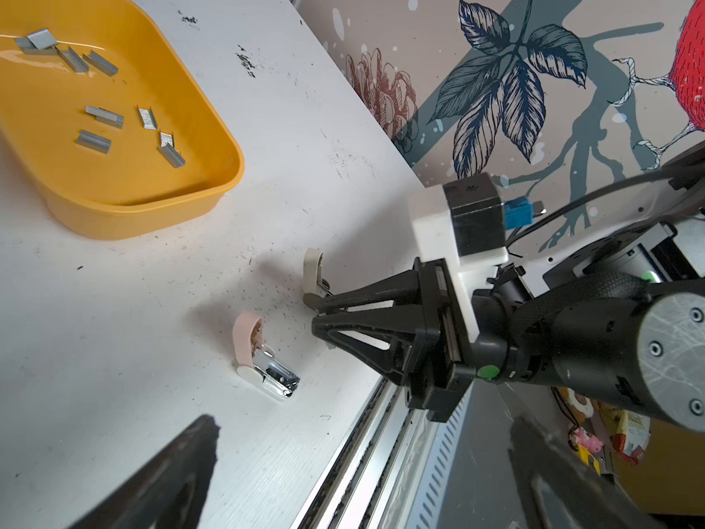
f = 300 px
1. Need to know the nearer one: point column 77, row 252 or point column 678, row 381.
point column 678, row 381
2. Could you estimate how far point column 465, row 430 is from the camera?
43.3cm, roughly.
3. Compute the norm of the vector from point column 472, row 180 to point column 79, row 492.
~30.4cm
